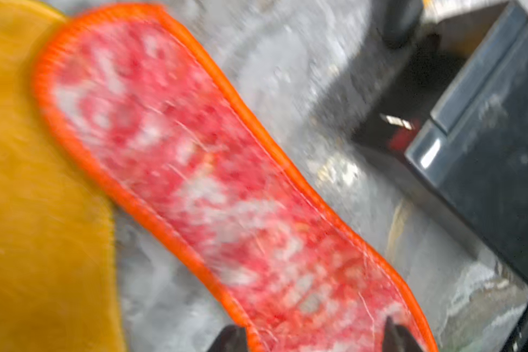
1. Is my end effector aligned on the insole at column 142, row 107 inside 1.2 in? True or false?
false
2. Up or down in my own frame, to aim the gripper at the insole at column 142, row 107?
up
